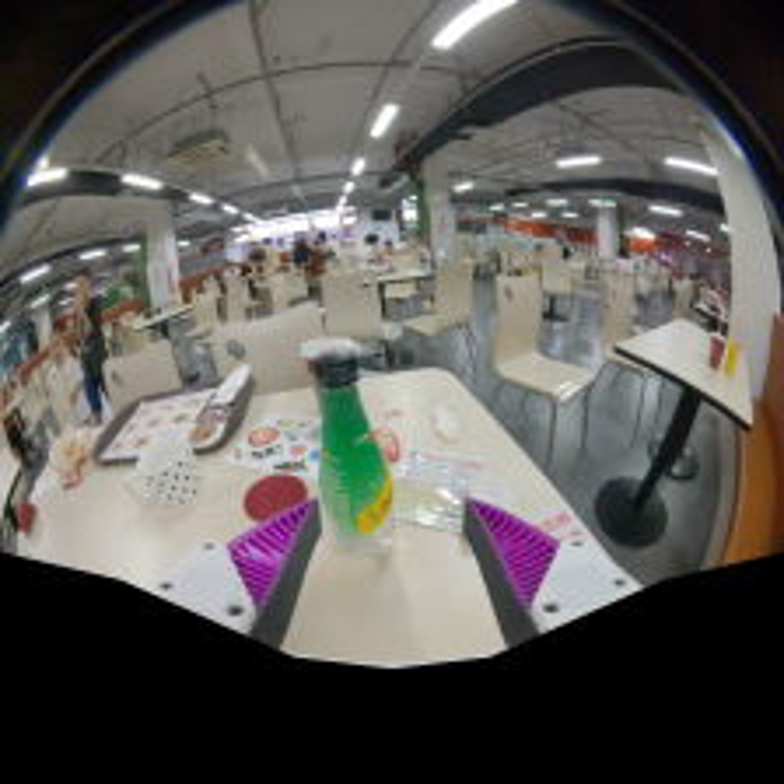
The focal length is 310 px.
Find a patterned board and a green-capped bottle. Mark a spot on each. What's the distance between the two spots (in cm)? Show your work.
Patterned board: pixel (159, 428), depth ≈ 49.9 cm
Green-capped bottle: pixel (351, 446), depth ≈ 19.5 cm
Offset in the image plane ≈ 47.1 cm
Depth offset = 49.9 − 19.5 = 30.4 cm
Distance = √(offset in the image plane² + depth offset²) = √(47.1² + 30.4²) = 56.1 cm
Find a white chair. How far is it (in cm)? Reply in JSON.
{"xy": [537, 362], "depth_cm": 146.6}
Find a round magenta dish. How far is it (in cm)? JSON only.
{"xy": [274, 498], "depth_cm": 37.7}
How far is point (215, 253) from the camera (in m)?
5.891
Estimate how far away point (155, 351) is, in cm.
74.8
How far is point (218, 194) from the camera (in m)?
4.735
